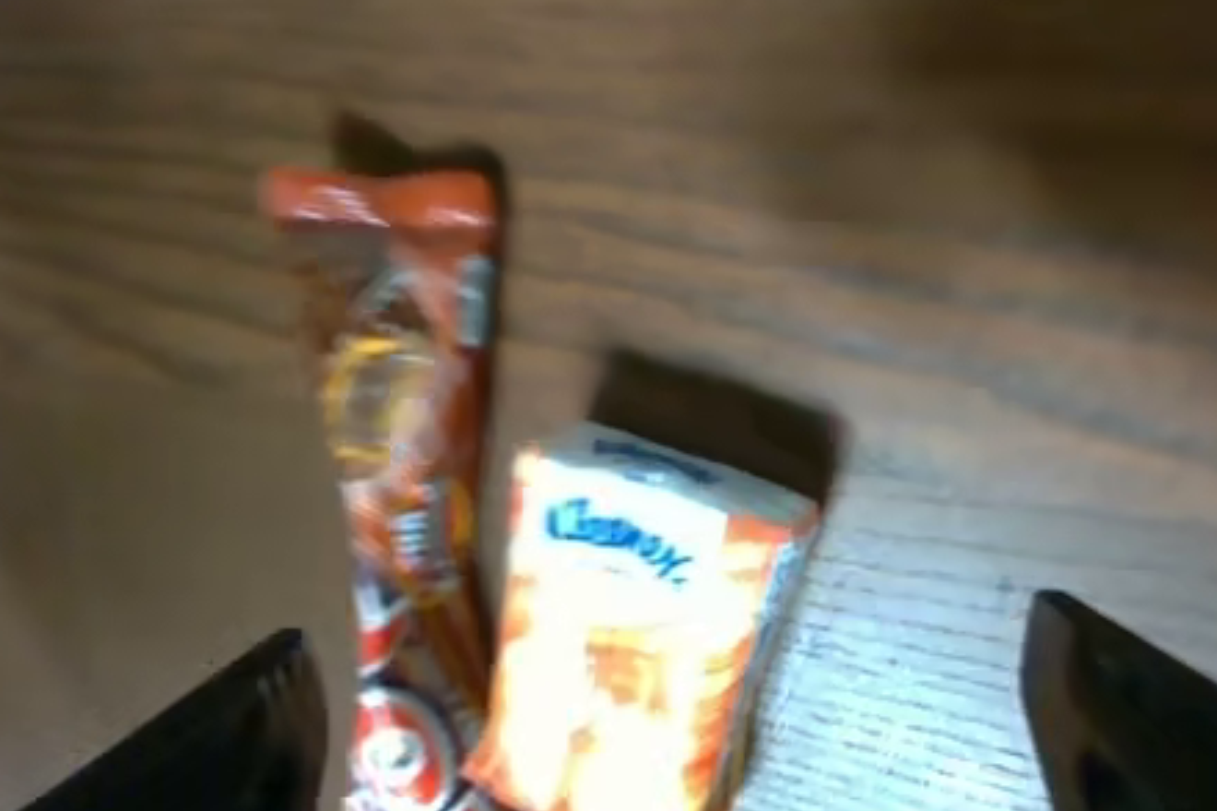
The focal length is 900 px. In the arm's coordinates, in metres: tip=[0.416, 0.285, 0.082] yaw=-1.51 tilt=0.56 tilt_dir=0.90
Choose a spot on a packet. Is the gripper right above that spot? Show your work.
Packet: at (659, 541)
Spot straight below the gripper: (803, 548)
Error right in the picture: about -0.023 m
Error up in the picture: about 0.000 m
Picture right, in the arm's axes = (cos(yaw), sin(yaw)) = (cos(-1.51), sin(-1.51)) = (0.061, -0.998)
Picture up, in the arm's axes = (-sin(yaw), cos(yaw)) = (0.998, 0.061)
Move = error right * picture right + error up * picture up = -0.023 * (0.061, -0.998) + 0.000 * (0.998, 0.061) = (-0.001, 0.023) m
New position = tip + move = (0.416, 0.285) + (-0.001, 0.023) = (0.415, 0.308) m
Length of the move = sqrt((-0.001)^2 + 0.023^2) = 0.023 m
Lined up (within 0.02 m)? 0.023 >= 0.02, so no
